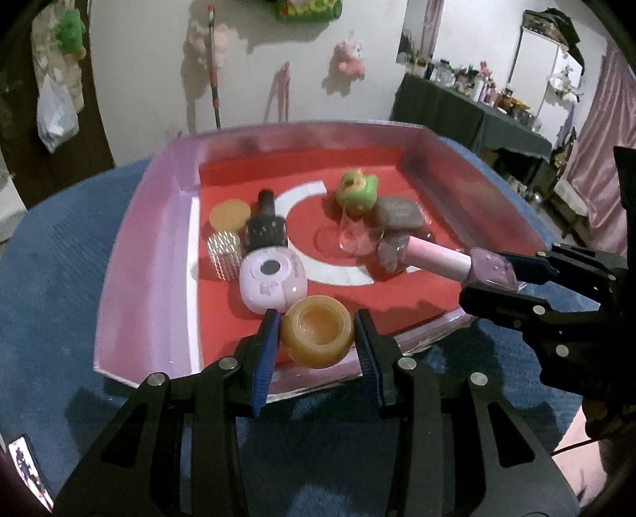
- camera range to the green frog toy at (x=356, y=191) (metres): 0.219
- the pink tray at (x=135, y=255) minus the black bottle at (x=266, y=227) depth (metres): -0.062
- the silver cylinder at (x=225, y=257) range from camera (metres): 0.165
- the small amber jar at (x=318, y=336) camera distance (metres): 0.105
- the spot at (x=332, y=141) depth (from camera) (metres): 0.258
